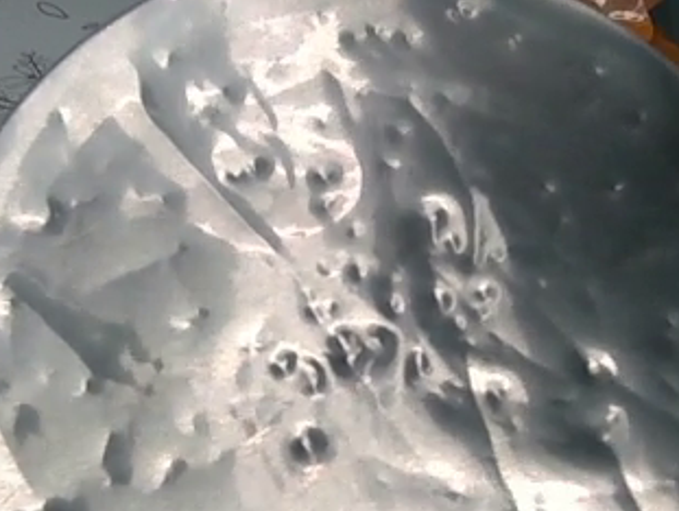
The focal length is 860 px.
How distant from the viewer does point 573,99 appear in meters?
0.089

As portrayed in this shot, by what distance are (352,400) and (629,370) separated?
25 mm

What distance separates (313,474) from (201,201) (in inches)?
1.11

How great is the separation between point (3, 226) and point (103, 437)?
0.023 metres

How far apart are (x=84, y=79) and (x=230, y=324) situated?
3.0 centimetres

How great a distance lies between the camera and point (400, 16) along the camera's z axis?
0.305 ft

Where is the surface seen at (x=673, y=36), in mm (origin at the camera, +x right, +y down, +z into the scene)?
(79, -52, 203)

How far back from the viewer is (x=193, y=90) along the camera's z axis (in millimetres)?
88

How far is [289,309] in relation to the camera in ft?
0.257

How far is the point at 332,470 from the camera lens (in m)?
0.072

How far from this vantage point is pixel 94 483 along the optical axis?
0.071 m

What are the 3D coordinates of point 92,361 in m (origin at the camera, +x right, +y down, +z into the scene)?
(-0.022, 0.009, 0.075)

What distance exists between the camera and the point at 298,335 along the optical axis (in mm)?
77

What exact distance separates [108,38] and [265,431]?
0.044m

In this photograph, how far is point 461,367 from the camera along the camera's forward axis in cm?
7.7

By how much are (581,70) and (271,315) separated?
1.65 inches

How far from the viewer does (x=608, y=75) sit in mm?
90

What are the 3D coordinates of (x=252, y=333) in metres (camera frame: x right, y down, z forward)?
(-0.008, 0.007, 0.077)
